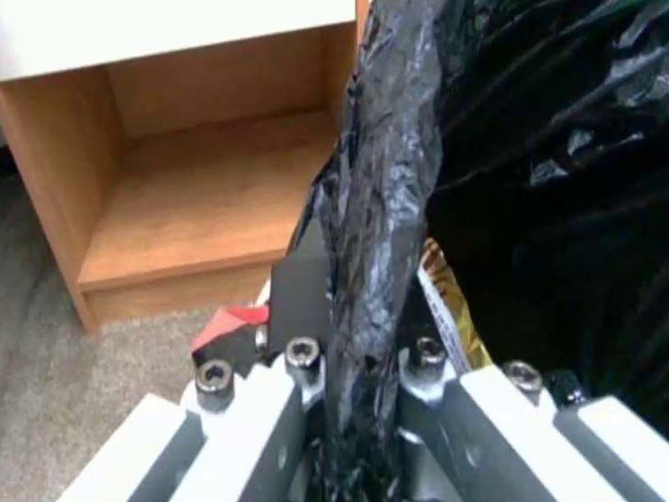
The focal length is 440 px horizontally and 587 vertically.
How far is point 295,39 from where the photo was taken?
751 mm

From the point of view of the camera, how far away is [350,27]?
0.485 m

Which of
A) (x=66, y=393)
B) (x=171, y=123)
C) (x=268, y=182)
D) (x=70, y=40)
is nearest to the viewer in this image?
(x=70, y=40)

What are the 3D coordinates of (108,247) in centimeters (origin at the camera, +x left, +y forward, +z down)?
(31.5, 58.1, -0.4)

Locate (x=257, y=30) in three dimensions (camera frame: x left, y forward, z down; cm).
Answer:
(7.8, 43.1, -16.6)

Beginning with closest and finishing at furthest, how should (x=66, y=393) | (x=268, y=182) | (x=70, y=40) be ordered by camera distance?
(x=70, y=40)
(x=66, y=393)
(x=268, y=182)

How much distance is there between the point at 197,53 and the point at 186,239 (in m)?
0.281

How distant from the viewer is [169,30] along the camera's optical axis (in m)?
0.417

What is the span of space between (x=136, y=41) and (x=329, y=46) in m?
0.336

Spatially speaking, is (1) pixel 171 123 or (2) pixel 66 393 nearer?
(2) pixel 66 393

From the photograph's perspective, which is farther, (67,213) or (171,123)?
(171,123)

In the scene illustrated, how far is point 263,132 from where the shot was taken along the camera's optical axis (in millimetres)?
761

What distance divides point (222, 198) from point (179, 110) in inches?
8.41

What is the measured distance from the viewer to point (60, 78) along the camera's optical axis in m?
0.535

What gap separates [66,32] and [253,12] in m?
0.182

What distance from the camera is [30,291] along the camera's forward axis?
2.071 feet

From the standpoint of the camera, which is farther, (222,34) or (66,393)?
(66,393)

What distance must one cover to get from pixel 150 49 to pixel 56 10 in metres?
0.088

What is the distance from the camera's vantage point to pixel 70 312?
0.604m

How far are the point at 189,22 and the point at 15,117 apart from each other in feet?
0.681

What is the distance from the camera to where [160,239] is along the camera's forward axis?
1.938ft

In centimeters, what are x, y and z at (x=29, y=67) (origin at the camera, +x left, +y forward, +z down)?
(30.6, 40.9, -13.8)

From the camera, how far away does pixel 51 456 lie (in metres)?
0.468
